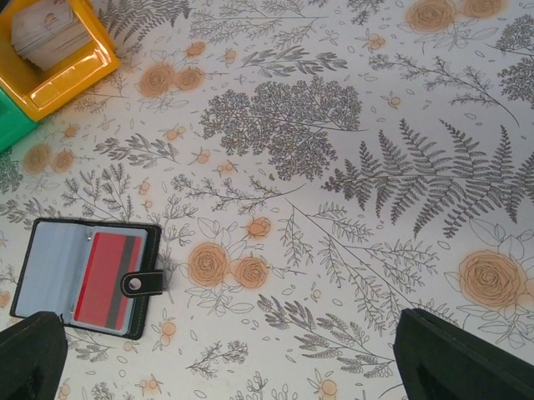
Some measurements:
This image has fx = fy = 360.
Operator: On which side of the red card near (106, 277), right or left as the camera sees it, should a brace go so it doesn't tip when the gripper pulls it sideways?
Robot: right
Operator: Suppose the red card near (106, 277) gets nudged to the left in the picture; would it end up more centred?
Robot: no
